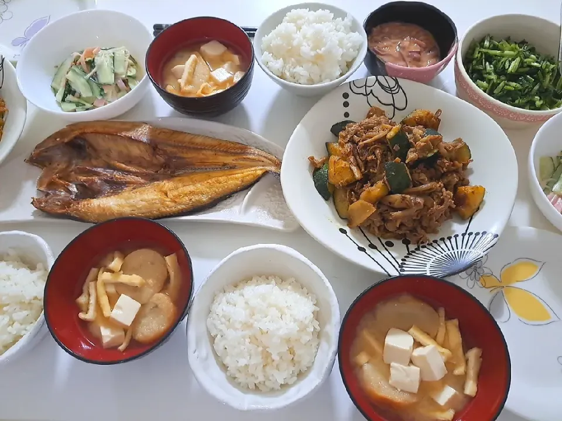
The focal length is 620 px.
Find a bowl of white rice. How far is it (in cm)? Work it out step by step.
Pixel: (263, 328)
Edge pixels: (240, 409), (287, 247)
Apparent span = sqrt((287 - 240)^2 + (409 - 247)^2) = 169 px
Actual span: about 13.7 cm
Distance = focal length * actual span / apparent span = 620 * 13.7 / 169 = 50.3 cm
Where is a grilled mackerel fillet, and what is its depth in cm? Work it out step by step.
Pixel: (140, 170)
Edge pixels: (30, 163), (279, 168)
Apparent span = sqrt((279 - 30)^2 + (168 - 163)^2) = 249 px
Actual span: about 24.4 cm
Distance = focal length * actual span / apparent span = 620 * 24.4 / 249 = 60.8 cm
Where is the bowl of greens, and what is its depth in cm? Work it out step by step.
Pixel: (86, 66)
Edge pixels: (18, 85), (151, 40)
Apparent span = sqrt((151 - 18)^2 + (85 - 40)^2) = 140 px
Actual span: about 14.7 cm
Distance = focal length * actual span / apparent span = 620 * 14.7 / 140 = 65.1 cm
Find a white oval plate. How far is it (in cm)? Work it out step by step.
Pixel: (397, 106)
Edge pixels: (286, 148), (513, 206)
Apparent span = sqrt((513 - 286)^2 + (206 - 148)^2) = 234 px
Actual span: about 21.2 cm
Distance = focal length * actual span / apparent span = 620 * 21.2 / 234 = 56.2 cm
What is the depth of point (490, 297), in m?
0.536
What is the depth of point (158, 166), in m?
0.617
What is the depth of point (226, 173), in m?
0.597
